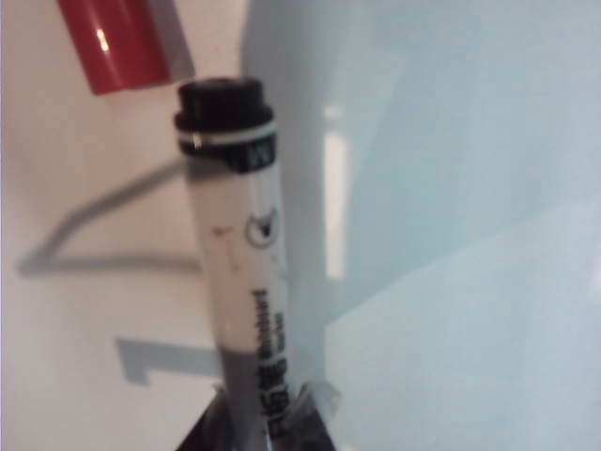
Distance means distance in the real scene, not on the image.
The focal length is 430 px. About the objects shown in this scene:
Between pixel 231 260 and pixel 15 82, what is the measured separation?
0.241ft

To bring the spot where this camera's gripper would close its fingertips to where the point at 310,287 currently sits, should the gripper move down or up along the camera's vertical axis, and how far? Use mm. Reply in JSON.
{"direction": "up", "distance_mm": 21}

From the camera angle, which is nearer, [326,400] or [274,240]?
[274,240]

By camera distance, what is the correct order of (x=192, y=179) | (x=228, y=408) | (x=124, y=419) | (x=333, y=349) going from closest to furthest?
(x=192, y=179), (x=228, y=408), (x=333, y=349), (x=124, y=419)

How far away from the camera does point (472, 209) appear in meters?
0.091

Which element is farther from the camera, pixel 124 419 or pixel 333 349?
pixel 124 419

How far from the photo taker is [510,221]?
0.091m

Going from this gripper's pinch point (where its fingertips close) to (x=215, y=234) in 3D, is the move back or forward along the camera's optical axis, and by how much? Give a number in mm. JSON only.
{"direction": "back", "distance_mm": 26}

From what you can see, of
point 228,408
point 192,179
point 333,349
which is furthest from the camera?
point 333,349

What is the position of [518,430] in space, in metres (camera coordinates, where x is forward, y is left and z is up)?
(0.116, -0.058, -0.056)

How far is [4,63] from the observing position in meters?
0.098

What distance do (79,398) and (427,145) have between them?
0.143m

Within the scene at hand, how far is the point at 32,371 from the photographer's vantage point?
148 mm

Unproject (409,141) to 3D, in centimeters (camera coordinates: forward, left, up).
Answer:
(8.7, -2.1, 1.7)

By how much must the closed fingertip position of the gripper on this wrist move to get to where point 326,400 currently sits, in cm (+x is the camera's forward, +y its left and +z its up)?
(3.0, -1.5, -1.4)

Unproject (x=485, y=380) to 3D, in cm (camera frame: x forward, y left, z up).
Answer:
(11.1, -4.6, -4.0)

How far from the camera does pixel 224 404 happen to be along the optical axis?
0.083 metres

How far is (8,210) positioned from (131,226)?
37mm

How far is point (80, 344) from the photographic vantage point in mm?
136

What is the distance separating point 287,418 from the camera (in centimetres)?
8.5

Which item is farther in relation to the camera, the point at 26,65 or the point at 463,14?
the point at 26,65

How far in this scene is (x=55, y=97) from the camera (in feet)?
0.325

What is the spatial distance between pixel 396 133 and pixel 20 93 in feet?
0.287

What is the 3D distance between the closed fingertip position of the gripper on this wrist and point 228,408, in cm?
1.0

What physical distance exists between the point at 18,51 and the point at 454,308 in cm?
11.7

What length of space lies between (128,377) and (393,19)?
0.129m

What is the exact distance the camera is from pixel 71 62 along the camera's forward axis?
95 mm
